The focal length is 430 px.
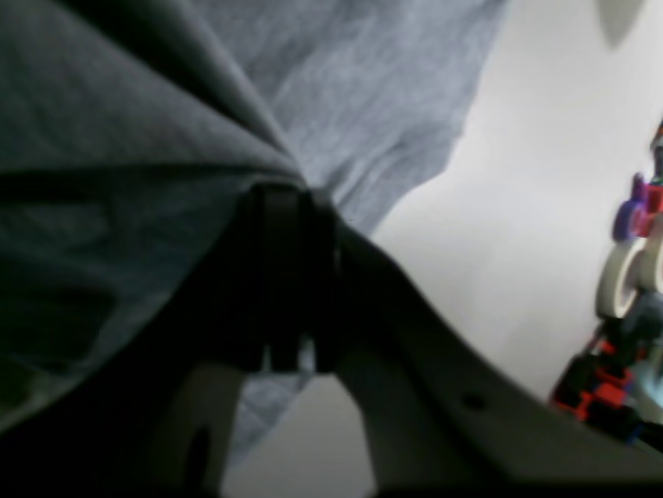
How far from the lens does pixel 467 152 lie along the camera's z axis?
0.289 metres

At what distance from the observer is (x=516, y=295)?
0.405 meters

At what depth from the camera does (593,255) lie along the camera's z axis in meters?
0.530

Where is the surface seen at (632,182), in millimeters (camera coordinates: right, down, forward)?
(374, -82, 559)

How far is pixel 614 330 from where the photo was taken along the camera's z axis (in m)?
0.601

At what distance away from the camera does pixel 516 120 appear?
326mm

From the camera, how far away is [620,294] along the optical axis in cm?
57.0

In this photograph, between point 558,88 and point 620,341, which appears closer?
point 558,88

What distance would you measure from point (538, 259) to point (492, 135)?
0.170m

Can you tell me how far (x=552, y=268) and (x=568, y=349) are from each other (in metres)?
0.160

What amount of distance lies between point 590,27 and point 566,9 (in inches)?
2.11

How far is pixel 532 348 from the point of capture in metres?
0.462

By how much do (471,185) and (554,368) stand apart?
13.25 inches

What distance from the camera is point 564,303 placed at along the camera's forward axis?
49.8cm

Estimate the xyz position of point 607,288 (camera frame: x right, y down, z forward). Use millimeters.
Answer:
(345, 50, 561)

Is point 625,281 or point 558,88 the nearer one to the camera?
point 558,88

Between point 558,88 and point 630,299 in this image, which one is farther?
point 630,299
